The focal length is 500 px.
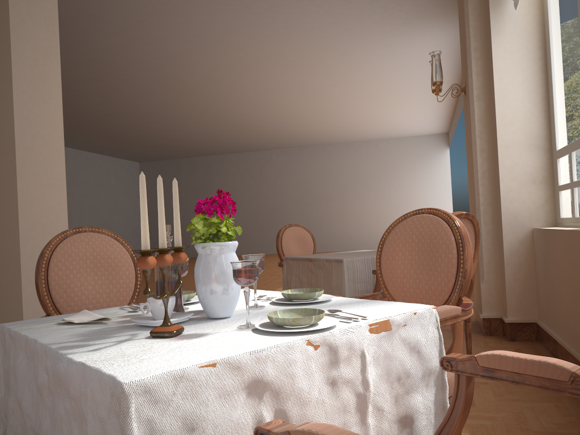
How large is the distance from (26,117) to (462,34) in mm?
4006

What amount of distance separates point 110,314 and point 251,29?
23.6ft

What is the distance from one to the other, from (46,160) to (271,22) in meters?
4.10

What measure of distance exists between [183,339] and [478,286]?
3.48 meters

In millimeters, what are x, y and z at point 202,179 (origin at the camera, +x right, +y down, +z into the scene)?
(-3492, -1770, 20043)

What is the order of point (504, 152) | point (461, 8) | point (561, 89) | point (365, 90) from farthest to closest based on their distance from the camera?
1. point (365, 90)
2. point (461, 8)
3. point (504, 152)
4. point (561, 89)

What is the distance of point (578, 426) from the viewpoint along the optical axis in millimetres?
2083

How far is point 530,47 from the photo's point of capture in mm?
3541

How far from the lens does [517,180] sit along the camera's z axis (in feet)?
11.7

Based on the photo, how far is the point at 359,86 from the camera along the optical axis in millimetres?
11204

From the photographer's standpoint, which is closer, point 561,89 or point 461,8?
point 561,89

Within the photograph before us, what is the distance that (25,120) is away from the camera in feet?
15.6

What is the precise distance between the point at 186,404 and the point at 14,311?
4.58 m

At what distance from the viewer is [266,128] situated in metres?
15.3

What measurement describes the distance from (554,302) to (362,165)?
15605 millimetres

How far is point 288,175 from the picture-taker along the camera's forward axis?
19131 millimetres

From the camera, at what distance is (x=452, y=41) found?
8.73 metres

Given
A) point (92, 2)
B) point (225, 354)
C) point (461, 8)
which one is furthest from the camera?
point (92, 2)

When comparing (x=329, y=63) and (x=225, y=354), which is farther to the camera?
(x=329, y=63)

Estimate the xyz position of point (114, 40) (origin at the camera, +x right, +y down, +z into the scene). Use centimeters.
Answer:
(-276, -288, 789)

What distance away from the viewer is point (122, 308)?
143 centimetres

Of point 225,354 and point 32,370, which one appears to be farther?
point 32,370

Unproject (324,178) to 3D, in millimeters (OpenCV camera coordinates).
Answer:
(1280, -1677, 18757)
